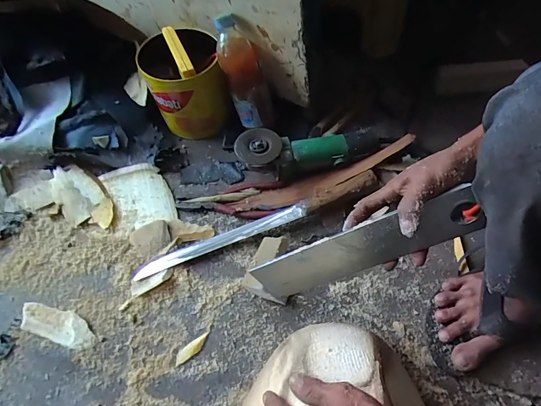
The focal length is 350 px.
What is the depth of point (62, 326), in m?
0.526
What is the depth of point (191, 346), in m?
0.514
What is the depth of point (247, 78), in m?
0.624
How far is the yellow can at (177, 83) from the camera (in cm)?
70.1
